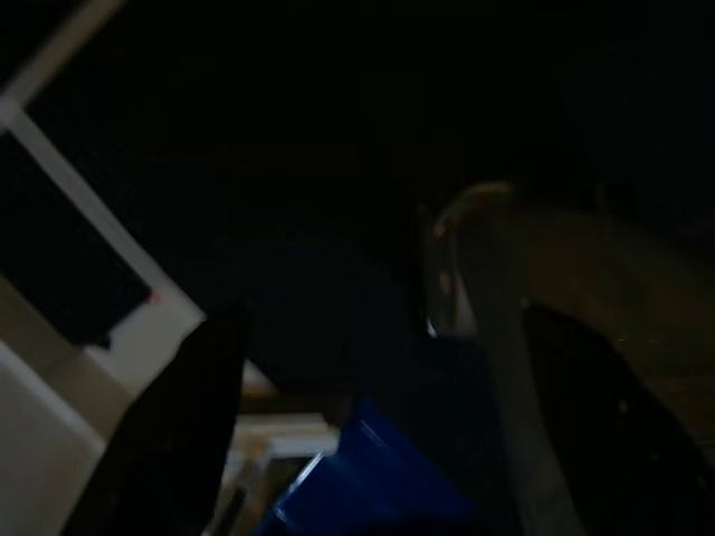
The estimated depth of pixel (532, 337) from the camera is 9.9 centimetres.
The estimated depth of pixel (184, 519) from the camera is 7.0 centimetres.
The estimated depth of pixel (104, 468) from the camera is 6.5 centimetres.
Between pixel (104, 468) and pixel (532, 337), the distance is 8.3 centimetres.
